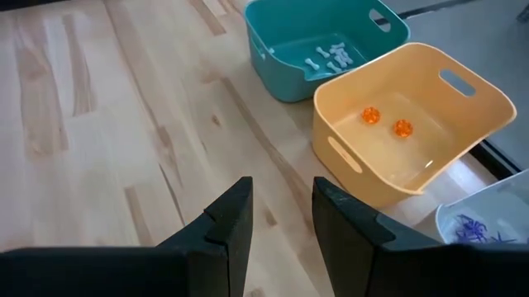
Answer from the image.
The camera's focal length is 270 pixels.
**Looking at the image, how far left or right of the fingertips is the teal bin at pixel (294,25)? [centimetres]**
right: 4.0 centimetres

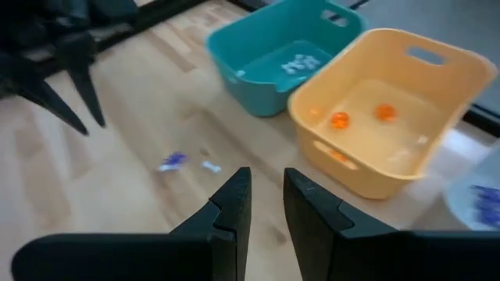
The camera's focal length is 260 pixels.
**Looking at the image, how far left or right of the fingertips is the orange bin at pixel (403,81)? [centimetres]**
right: 20.4 centimetres

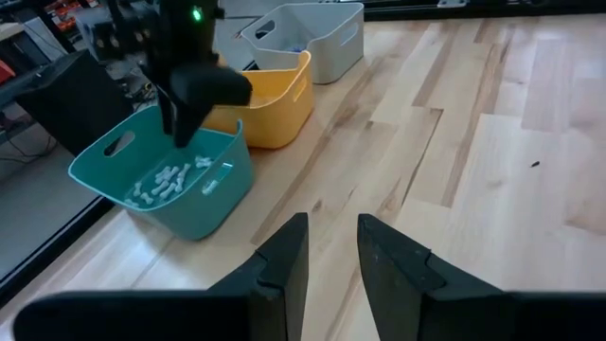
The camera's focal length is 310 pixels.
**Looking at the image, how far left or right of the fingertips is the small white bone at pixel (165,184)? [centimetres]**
left: 20.2 centimetres

